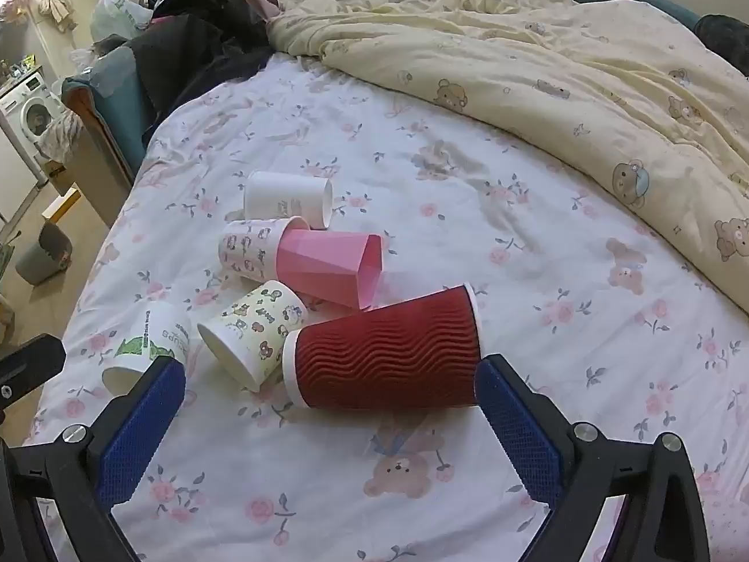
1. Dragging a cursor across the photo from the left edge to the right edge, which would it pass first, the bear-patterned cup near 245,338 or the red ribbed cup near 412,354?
the bear-patterned cup
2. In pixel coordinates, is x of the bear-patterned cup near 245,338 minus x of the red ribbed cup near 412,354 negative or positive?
negative
